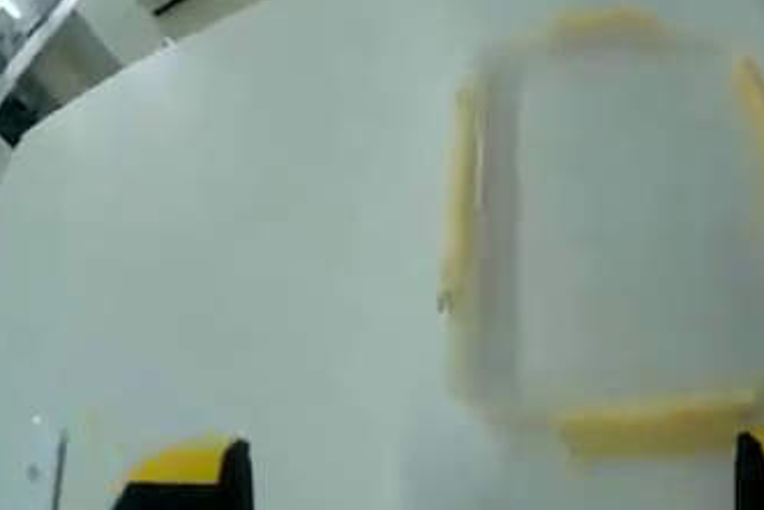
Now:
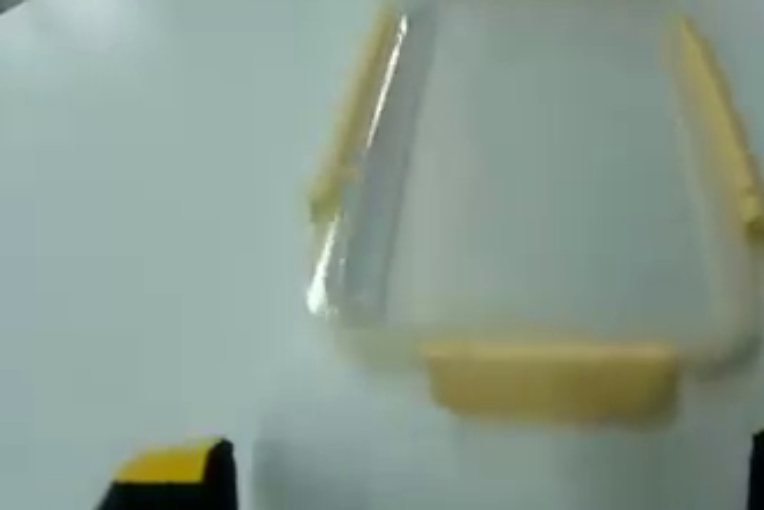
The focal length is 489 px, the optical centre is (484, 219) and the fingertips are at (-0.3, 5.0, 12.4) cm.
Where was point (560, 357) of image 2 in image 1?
[667, 410]
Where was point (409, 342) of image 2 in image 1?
[541, 413]
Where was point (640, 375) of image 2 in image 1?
[731, 413]
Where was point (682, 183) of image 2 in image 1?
[754, 232]
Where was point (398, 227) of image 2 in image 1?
[518, 309]
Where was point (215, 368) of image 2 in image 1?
[371, 451]
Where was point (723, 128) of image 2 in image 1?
out of view
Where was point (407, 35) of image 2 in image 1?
[490, 108]
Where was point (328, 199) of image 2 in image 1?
[457, 291]
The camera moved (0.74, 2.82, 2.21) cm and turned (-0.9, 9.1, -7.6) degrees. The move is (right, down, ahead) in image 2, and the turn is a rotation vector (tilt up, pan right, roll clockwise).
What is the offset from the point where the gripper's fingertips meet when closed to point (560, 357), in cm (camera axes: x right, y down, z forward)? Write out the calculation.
In image 1: (667, 410)
Lens distortion: too large to triangulate
Depth ≈ 13.4 cm
Right of the camera ≈ 2.2 cm
Down from the camera ≈ 3.9 cm
From the fingertips = (right, down, depth) - fingertips = (2.2, 3.9, 13.4) - (-0.3, 5.0, 12.4) = (2.5, -1.1, 1.0) cm
Would closing now pinch that exact spot? maybe
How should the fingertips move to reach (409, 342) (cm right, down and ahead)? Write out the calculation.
In image 1: (541, 413)
Lens distortion: too large to triangulate
Depth ≈ 14.1 cm
Right of the camera ≈ -2.2 cm
Down from the camera ≈ 3.7 cm
From the fingertips = (right, down, depth) - fingertips = (-2.2, 3.7, 14.1) - (-0.3, 5.0, 12.4) = (-1.9, -1.3, 1.7) cm
Would closing now pinch that exact spot? no
